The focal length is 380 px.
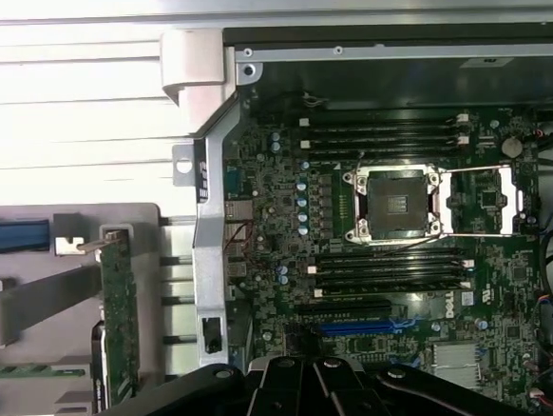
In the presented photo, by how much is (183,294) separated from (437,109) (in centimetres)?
30.5

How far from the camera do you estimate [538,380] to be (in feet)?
1.172

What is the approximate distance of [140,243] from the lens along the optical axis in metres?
0.342

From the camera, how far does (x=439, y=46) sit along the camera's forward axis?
8.15 inches

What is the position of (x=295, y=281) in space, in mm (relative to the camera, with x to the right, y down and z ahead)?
(18, 70, 355)

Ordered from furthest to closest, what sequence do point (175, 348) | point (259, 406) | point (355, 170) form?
point (175, 348) > point (355, 170) > point (259, 406)

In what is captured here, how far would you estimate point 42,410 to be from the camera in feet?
1.203

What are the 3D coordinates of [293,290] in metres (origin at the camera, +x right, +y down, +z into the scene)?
(0.016, 0.079, 0.356)

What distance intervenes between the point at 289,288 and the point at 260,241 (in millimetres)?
54

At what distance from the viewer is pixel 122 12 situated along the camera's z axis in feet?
1.221

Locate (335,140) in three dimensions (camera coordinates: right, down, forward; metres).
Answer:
(0.056, -0.063, 0.352)

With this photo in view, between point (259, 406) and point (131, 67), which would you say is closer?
point (259, 406)

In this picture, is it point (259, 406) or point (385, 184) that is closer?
point (259, 406)

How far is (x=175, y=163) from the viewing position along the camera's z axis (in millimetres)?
220

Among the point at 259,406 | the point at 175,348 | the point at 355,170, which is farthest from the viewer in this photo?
the point at 175,348

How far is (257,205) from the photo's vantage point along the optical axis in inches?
14.01

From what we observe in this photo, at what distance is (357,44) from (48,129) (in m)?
0.317

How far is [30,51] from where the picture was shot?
14.69 inches

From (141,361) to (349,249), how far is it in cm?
23.4

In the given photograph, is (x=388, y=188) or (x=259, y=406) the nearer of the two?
(x=259, y=406)

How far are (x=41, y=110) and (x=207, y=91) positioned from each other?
0.258m

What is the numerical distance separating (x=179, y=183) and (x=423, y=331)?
27.7cm

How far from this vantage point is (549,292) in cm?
34.7
